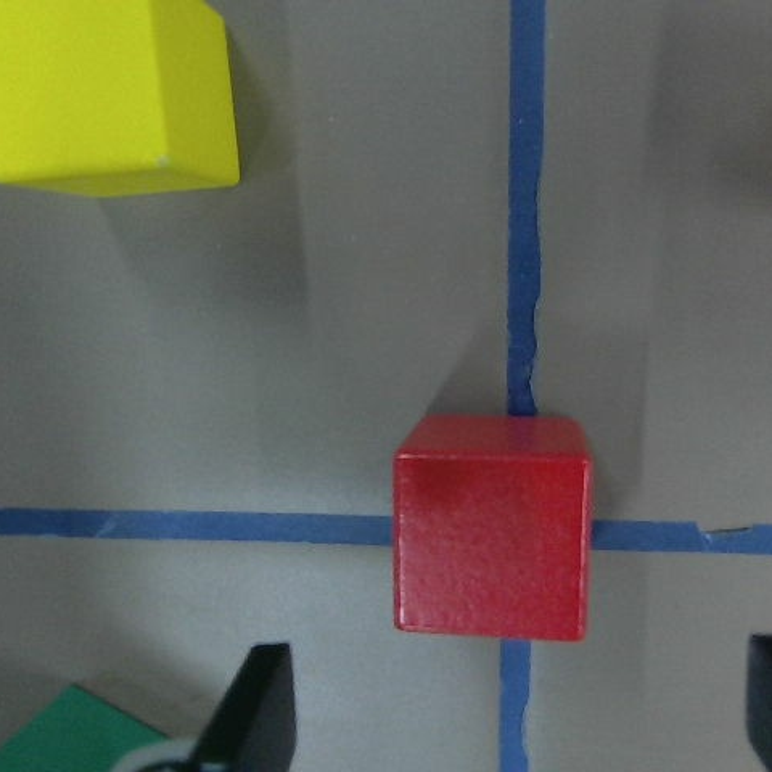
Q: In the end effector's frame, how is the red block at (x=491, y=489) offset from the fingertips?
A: left 4 mm, up 29 mm and forward 29 mm
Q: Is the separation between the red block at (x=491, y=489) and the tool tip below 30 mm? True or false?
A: false
